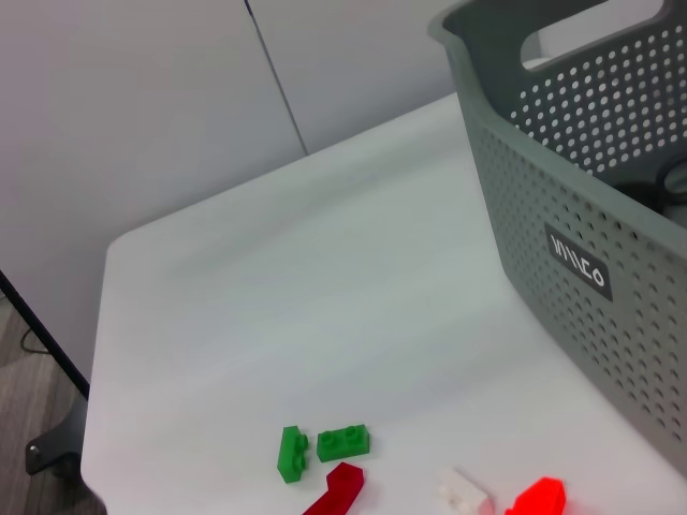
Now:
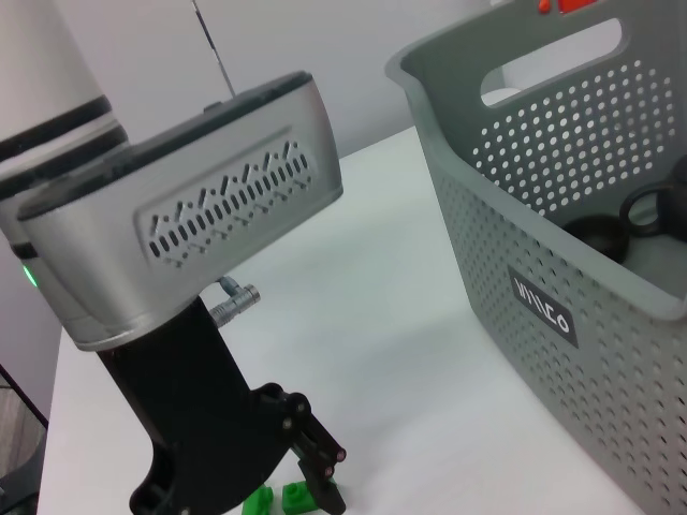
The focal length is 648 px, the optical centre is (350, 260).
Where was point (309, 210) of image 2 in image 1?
moved
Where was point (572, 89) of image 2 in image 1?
[612, 54]
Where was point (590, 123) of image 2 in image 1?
[629, 89]
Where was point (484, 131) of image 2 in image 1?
[523, 94]
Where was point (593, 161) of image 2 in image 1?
[630, 128]
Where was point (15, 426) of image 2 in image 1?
[49, 390]
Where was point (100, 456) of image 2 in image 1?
[141, 405]
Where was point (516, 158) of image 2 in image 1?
[554, 122]
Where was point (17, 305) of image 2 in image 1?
[58, 265]
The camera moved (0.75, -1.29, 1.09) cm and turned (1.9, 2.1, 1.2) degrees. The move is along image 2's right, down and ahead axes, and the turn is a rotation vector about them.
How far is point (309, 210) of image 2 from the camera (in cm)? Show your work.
Same point in image 1: it moved, so can't triangulate
Estimated depth ~ 26.8 cm
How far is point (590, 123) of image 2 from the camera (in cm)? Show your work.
Same point in image 1: (629, 89)
Lens distortion: small
With the camera's turn undone = (629, 89) rotated by (-1.9, -2.1, -1.2) degrees = (596, 109)
Parallax in y = 109 - 123 = -14 px
Pixels from centre = 109 - 260 = -151 px
Depth = (focal length * move down - pixels from centre * move ahead) / parallax = (648 * (-1.29) - (-151) * 1.09) / (-14) = (-835.92 - (-164.59)) / (-14) = -671.33 / (-14) = 48.0 cm
